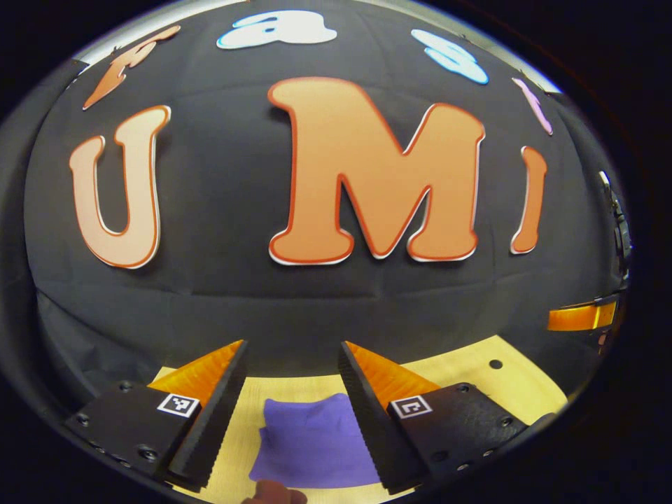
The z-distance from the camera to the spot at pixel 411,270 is 383 mm.
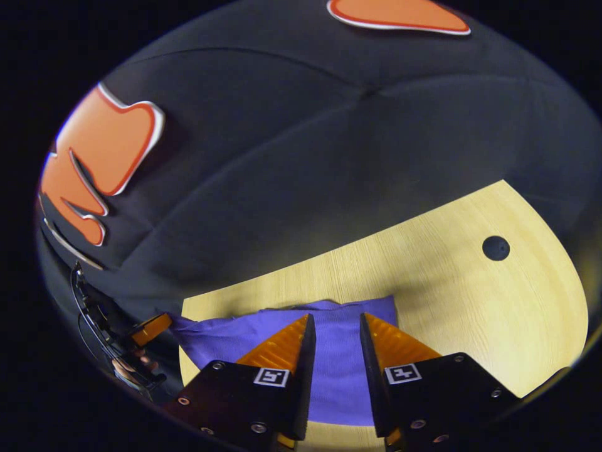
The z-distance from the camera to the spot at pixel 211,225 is 268 mm.
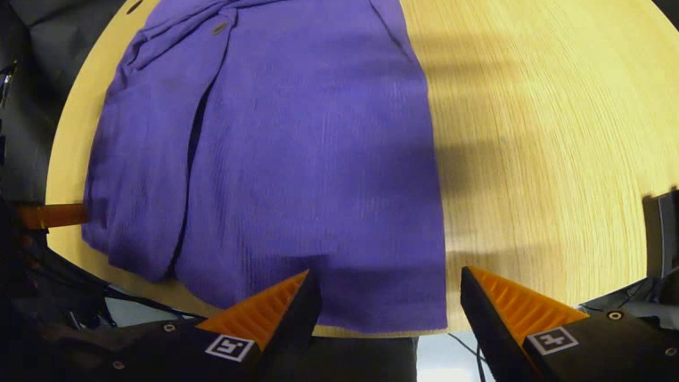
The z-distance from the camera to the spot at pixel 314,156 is 184 mm.
